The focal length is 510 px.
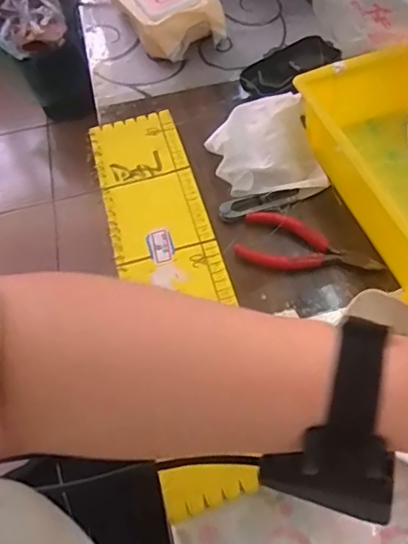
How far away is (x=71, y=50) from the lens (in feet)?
4.084

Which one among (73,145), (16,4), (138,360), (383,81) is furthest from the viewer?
(73,145)

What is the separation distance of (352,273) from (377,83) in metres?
0.172

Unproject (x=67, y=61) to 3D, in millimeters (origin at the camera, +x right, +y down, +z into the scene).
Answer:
(-338, -532, 1272)

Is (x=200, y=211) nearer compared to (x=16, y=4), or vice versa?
(x=200, y=211)

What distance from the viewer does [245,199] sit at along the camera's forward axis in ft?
1.459

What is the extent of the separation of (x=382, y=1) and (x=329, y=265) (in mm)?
226

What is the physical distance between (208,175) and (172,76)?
156 millimetres

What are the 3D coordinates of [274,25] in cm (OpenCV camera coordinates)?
(8.4, -29.9, 58.3)

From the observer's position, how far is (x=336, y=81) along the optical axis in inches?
16.80

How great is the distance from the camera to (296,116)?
45.3cm

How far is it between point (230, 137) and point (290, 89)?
78 millimetres

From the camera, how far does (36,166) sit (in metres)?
1.595

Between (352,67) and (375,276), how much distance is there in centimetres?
18.5

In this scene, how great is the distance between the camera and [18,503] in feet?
0.919

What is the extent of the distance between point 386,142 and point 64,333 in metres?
0.346

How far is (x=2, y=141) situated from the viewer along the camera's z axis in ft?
4.987

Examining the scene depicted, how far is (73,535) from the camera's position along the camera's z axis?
1.034ft

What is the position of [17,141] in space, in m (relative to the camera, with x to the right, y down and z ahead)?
(-0.536, -0.388, 1.523)

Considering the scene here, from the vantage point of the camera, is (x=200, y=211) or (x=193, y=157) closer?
(x=200, y=211)

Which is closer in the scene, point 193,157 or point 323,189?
point 323,189

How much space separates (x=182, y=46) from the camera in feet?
1.801

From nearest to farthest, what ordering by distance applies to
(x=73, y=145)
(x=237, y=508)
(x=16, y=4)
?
(x=237, y=508) → (x=16, y=4) → (x=73, y=145)
